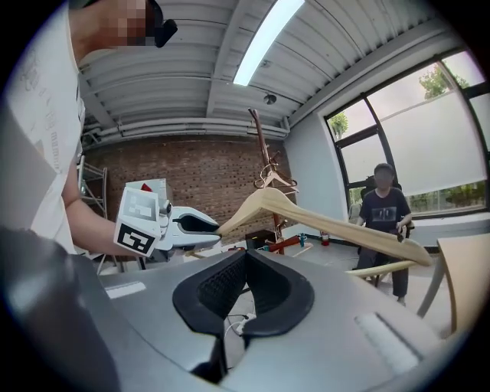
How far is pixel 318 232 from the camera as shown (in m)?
2.171

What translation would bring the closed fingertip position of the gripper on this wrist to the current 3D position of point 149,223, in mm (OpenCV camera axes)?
(-131, -8, 26)

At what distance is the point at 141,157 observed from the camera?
1.592m

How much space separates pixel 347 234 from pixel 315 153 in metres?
2.531

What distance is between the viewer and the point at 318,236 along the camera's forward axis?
2.176 metres

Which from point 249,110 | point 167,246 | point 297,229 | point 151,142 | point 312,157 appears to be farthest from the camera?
point 297,229

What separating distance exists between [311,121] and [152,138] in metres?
3.182

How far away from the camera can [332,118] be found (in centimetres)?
183.3

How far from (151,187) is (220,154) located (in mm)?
1378

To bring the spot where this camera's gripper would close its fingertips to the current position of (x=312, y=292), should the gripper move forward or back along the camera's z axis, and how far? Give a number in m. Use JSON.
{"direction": "back", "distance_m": 0.050}

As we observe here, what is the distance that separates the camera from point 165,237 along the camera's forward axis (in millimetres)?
164

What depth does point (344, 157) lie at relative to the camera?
1.799 m

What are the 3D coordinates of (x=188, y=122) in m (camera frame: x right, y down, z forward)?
(-1.002, -1.181, 1.664)

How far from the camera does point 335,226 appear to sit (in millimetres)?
119

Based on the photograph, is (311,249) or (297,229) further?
(297,229)

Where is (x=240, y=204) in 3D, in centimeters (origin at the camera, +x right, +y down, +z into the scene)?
(-13.4, 23.7, 219.1)

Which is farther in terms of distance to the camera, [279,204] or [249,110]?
[249,110]

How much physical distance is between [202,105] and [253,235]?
253.9 centimetres

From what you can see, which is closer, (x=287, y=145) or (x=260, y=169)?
(x=260, y=169)

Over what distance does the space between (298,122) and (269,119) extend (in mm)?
672

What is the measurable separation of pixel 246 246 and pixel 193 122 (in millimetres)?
2456

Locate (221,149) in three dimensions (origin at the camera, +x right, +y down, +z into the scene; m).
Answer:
(-0.504, -0.851, 2.193)

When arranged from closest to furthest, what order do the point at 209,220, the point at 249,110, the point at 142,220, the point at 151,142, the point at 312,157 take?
the point at 142,220, the point at 209,220, the point at 249,110, the point at 151,142, the point at 312,157

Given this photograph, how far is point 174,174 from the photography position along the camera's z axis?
1.802 m

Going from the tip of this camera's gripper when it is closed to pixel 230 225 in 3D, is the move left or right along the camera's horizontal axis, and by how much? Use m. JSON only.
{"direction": "left", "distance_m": 0.027}

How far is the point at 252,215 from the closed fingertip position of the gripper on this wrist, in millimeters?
116

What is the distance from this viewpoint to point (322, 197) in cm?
208.6
